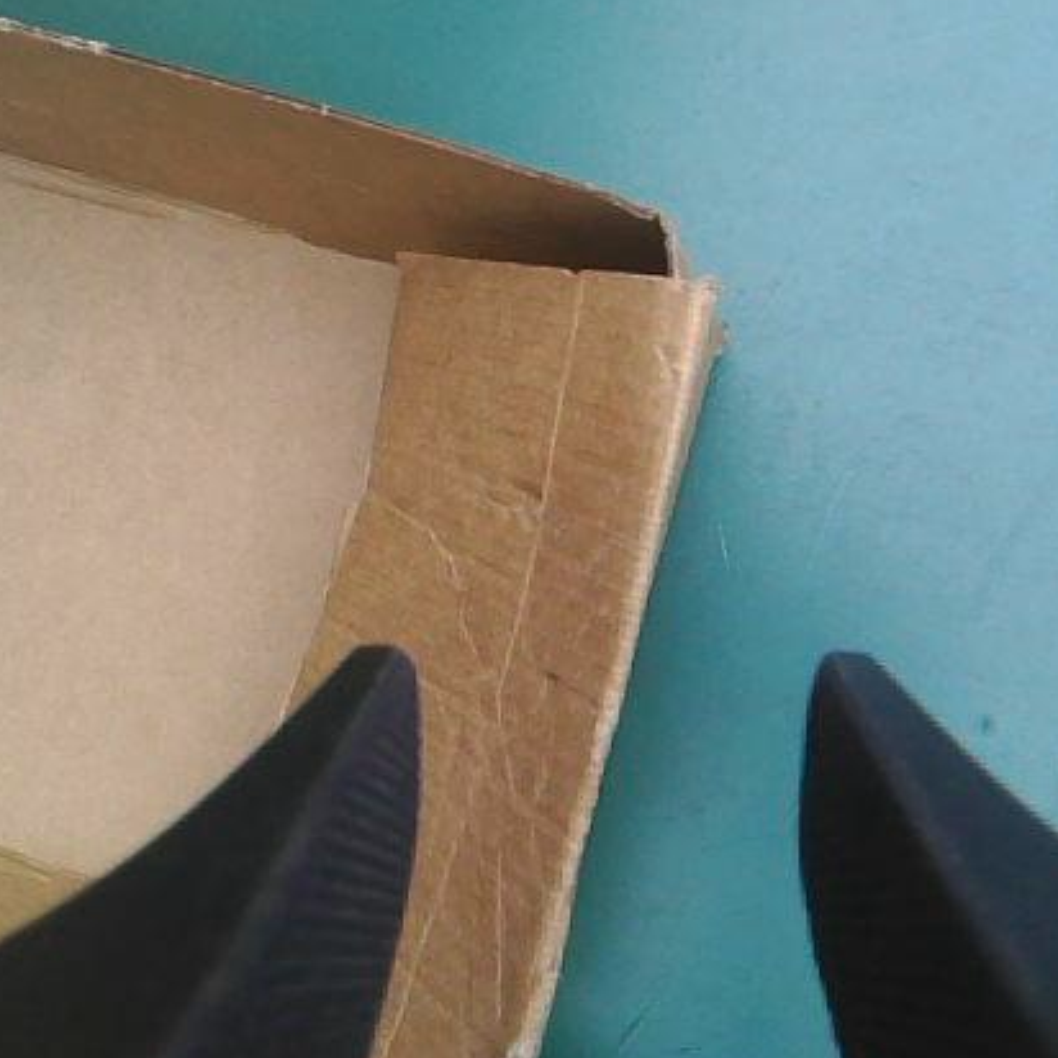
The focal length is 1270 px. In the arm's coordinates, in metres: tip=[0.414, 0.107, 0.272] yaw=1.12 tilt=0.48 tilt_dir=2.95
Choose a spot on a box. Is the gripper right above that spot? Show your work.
Box: at (191, 383)
Spot straight below the gripper: (700, 616)
Offset right in the picture ≈ -0.131 m
Offset up in the picture ≈ 0.057 m
Picture right, in the arm's axes = (cos(yaw), sin(yaw)) = (cos(1.12), sin(1.12)) = (0.436, 0.900)
Picture up, in the arm's axes = (-sin(yaw), cos(yaw)) = (-0.900, 0.436)
Move = offset right × picture right + offset up × picture up = -0.131 × (0.436, 0.900) + 0.057 × (-0.900, 0.436) = (-0.108, -0.093) m
Goal = tip + move = (0.414, 0.107) + (-0.108, -0.093) = (0.306, 0.014) m
Length of the move = √((-0.108)² + (-0.093)²) = 0.143 m
Lined up (within 0.02 m)? 0.143 ≥ 0.02, so no
